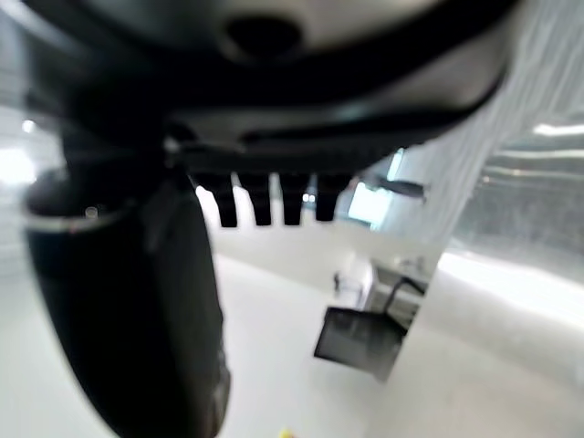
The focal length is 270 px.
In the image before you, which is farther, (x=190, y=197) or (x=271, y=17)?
(x=190, y=197)

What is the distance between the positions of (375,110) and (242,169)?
0.035m

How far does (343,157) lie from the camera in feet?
0.222

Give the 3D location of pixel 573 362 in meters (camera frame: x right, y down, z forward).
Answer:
(0.262, 0.125, 0.250)

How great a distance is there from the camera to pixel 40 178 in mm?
51

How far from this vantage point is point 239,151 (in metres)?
0.061

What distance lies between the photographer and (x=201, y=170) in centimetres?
6.8

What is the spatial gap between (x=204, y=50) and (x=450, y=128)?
0.052m

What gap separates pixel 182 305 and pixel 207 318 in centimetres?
1.1

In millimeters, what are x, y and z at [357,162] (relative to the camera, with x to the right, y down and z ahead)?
(17, -17, 72)

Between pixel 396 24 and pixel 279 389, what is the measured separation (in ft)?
4.307

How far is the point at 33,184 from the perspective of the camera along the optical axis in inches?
1.98

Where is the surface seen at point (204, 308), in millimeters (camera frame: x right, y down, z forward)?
(-22, 21, 71)

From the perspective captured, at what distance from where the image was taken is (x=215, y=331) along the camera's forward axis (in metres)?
0.077

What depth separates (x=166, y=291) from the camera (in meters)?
0.059

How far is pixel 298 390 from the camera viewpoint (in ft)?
3.823

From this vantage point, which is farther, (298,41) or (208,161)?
(208,161)

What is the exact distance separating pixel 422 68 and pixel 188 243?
5.8 centimetres

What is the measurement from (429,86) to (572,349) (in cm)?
34.5

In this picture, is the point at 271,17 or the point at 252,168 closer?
the point at 271,17

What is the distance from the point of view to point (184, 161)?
6.1cm
